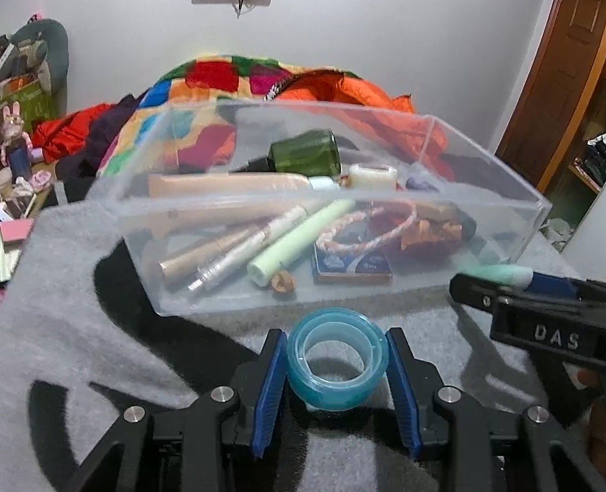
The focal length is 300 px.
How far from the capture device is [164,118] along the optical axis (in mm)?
192

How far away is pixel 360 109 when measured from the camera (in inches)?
9.87

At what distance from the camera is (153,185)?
14.5cm

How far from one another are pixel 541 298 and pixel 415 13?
1963 mm

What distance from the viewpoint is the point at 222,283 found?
0.468 ft

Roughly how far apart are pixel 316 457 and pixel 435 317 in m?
0.111

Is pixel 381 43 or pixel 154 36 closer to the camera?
pixel 154 36

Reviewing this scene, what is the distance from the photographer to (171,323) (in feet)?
0.480

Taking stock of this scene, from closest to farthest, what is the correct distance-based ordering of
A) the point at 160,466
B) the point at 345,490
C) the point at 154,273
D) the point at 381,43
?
the point at 160,466 < the point at 345,490 < the point at 154,273 < the point at 381,43

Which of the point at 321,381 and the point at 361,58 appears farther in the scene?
the point at 361,58

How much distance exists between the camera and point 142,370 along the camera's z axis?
0.122 metres

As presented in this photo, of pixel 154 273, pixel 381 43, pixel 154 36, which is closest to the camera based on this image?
pixel 154 273

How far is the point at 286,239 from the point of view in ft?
0.432

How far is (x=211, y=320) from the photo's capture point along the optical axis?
0.152 meters

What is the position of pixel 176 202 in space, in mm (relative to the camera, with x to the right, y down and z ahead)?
(-48, -17, 108)

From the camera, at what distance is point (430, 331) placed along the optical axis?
160 mm

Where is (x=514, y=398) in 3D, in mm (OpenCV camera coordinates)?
(117, 86, 123)

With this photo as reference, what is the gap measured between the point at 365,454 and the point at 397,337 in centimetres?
5.5

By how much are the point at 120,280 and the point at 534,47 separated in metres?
2.695

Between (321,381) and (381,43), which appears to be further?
(381,43)

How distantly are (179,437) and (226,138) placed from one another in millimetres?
231

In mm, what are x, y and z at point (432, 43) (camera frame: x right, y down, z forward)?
(776, -1309, 1486)

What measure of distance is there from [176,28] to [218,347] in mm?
1747
